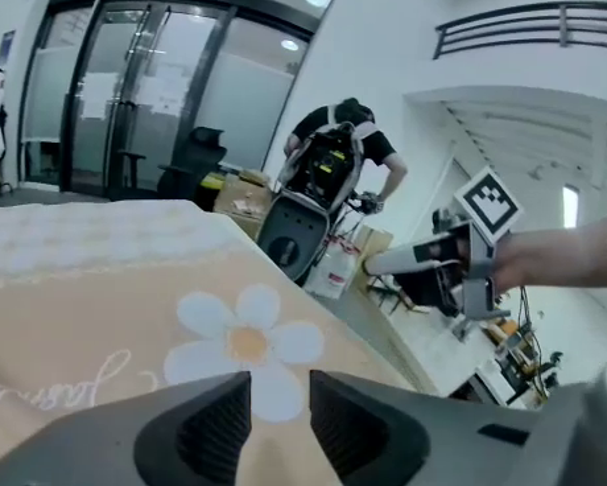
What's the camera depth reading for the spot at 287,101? about 2.11 m
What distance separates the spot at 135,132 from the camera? about 1.74 m
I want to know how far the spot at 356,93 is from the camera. about 2.05 m
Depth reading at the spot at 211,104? about 1.92 m
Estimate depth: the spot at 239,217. about 1.53 m
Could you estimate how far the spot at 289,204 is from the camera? about 1.04 m
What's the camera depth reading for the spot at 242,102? about 2.01 m
